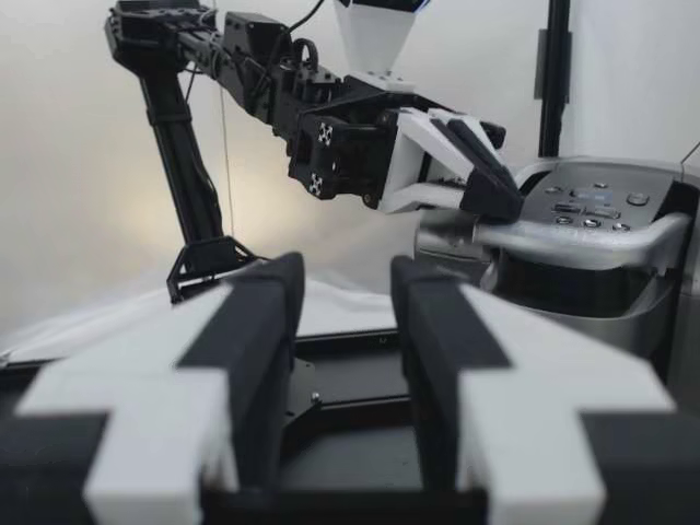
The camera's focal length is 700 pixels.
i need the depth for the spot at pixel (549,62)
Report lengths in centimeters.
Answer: Close to 96.4 centimeters.
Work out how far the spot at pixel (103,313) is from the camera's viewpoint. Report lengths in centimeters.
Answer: About 103.5 centimeters.
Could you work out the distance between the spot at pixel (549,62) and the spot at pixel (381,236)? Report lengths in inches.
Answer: About 14.1 inches apart.
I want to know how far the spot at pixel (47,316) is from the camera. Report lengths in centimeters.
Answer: The depth is 103.2 centimeters.
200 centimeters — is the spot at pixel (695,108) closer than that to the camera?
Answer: Yes
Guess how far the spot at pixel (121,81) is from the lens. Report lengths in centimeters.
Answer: 98.5 centimeters.
